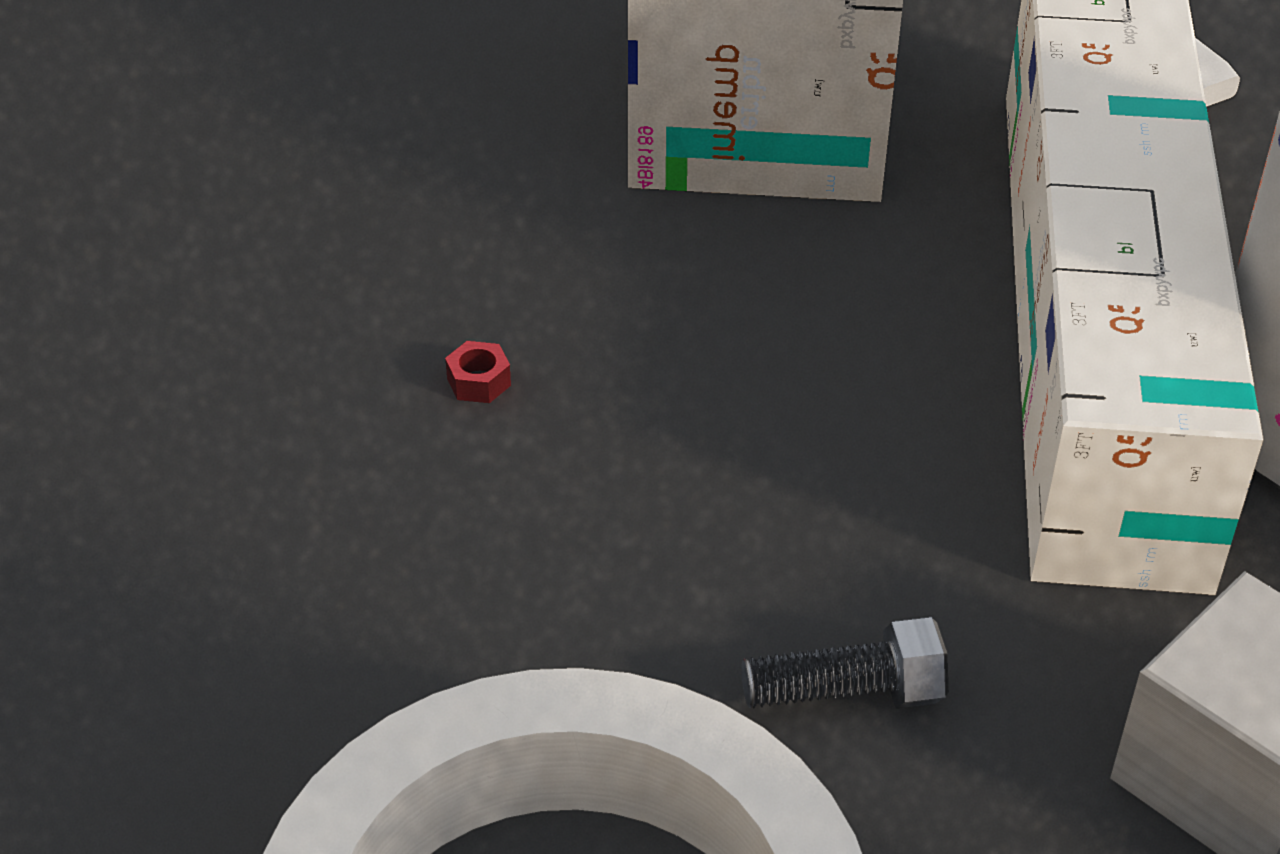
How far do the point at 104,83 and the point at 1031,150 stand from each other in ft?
0.811

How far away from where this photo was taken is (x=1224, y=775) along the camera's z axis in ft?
1.184

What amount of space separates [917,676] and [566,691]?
0.069 meters

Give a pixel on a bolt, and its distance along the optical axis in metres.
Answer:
[857,669], 0.391 metres

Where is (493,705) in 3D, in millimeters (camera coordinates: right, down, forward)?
(-26, 50, 368)

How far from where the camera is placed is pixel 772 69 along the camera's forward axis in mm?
486

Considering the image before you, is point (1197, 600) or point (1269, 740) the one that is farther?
point (1197, 600)

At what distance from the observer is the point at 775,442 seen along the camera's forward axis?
45.1cm

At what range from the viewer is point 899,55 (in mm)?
558

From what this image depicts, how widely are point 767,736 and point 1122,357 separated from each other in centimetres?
10.7

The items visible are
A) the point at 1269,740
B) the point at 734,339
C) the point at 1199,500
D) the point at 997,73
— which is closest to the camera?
the point at 1269,740

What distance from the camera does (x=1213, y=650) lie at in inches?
14.40

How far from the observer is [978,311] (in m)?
0.482

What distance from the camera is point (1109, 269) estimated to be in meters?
0.422

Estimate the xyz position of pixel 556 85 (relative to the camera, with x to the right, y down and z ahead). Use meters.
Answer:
(-0.022, -0.092, 0.547)

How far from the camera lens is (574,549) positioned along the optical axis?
428 millimetres

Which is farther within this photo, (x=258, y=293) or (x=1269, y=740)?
(x=258, y=293)

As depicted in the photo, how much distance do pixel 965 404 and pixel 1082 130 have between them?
2.62 inches

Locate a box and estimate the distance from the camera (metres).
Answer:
(1124, 301), 0.414 metres
